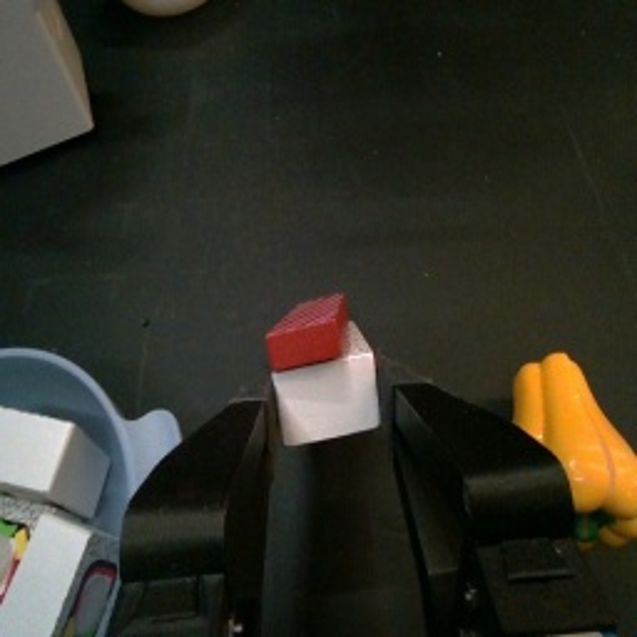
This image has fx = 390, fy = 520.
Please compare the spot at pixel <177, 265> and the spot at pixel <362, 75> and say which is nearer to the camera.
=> the spot at pixel <177, 265>
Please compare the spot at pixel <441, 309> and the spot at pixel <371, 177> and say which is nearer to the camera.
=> the spot at pixel <441, 309>
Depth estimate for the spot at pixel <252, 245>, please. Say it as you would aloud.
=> twenty-three centimetres
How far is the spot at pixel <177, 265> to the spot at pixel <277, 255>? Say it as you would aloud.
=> six centimetres
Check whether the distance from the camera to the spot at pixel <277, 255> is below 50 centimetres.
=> yes
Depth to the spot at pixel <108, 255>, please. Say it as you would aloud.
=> twenty-three centimetres
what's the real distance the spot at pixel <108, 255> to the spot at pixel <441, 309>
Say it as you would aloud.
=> nineteen centimetres
